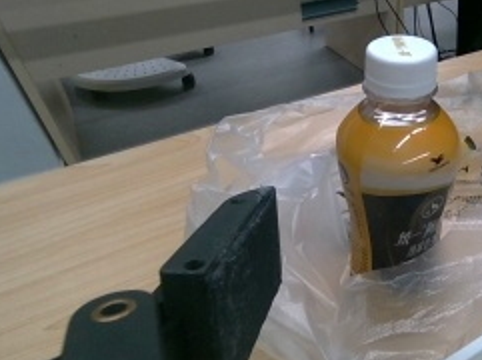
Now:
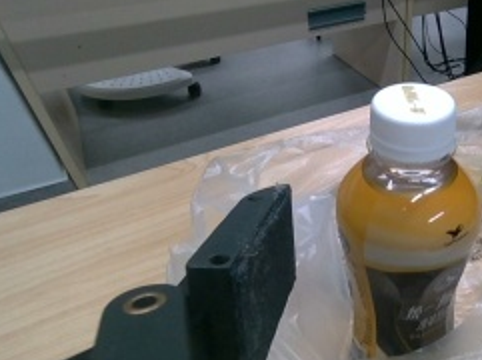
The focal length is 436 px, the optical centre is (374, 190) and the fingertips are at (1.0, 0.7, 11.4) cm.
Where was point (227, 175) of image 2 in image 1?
[235, 133]
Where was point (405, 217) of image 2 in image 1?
[394, 147]
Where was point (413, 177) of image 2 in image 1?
[402, 116]
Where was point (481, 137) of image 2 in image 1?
[465, 102]
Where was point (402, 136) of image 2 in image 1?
[392, 75]
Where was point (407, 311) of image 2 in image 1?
[397, 235]
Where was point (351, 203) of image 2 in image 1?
[348, 139]
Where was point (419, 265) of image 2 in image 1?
[407, 188]
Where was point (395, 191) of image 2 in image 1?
[386, 126]
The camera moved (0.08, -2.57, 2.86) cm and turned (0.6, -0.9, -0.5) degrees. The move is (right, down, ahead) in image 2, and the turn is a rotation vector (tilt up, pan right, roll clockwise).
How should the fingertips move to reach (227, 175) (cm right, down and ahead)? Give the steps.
Same point in image 1: (235, 133)
Lens distortion: small
Corrected for the turn = (235, 133) rotated by (-0.6, 0.9, 0.5) degrees = (243, 137)
Shift in y = 137 − 175 = -38 px
Pixels from centre = 137 − 190 = -53 px
Depth = (focal length × move down − pixels from centre × move ahead) ÷ shift = (436 × (-2.57) − (-53) × 2.86) ÷ (-38) = (-1120.52 − (-151.58)) ÷ (-38) = -968.94 ÷ (-38) = 25.5 cm
Right of the camera = (x − centre x) × depth ÷ focal length = (227 − 374) × 25.5 ÷ 436 = -8.6 cm
Down from the camera = (y − centre y) × depth ÷ focal length = (175 − 190) × 25.5 ÷ 436 = -0.9 cm
From the fingertips = (right, down, depth) − fingertips = (-8.6, -0.9, 25.5) − (1.0, 0.7, 11.4) = (-9.6, -1.6, 14.1) cm
Would the fingertips close on that exact spot? no
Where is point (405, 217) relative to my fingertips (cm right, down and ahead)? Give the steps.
Same point in image 1: (394, 147)
Lens distortion: small
Corrected for the turn = (394, 147) rotated by (-0.6, 0.9, 0.5) degrees = (401, 152)
Shift in y = 152 − 217 = -65 px
Pixels from centre = 152 − 190 = -38 px
Depth = (focal length × move down − pixels from centre × move ahead) ÷ shift = (436 × (-2.57) − (-38) × 2.86) ÷ (-65) = (-1120.52 − (-108.68)) ÷ (-65) = -1011.84 ÷ (-65) = 15.6 cm
Right of the camera = (x − centre x) × depth ÷ focal length = (405 − 374) × 15.6 ÷ 436 = 1.1 cm
Down from the camera = (y − centre y) × depth ÷ focal length = (217 − 190) × 15.6 ÷ 436 = 1.0 cm
From the fingertips = (right, down, depth) − fingertips = (1.1, 1.0, 15.6) − (1.0, 0.7, 11.4) = (0.1, 0.3, 4.2) cm
Would the fingertips close on that exact spot? no
